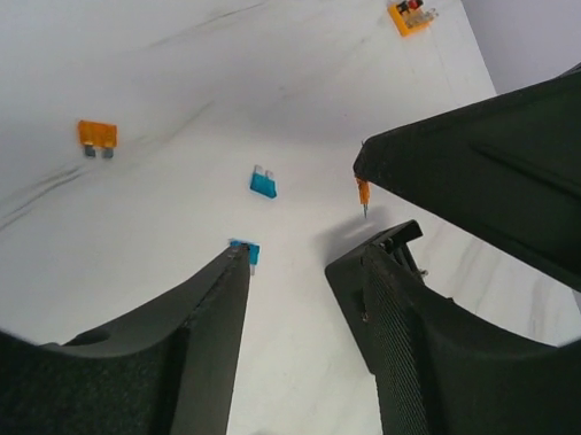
depth to the surface at 332,44: 41.4 cm
the surface at 551,230 observed depth: 12.7 cm
the surface at 462,119 depth (from camera): 13.1 cm
the surface at 425,155 observed depth: 13.7 cm
est. distance the surface at 462,119 to the surface at 39,52: 21.1 cm
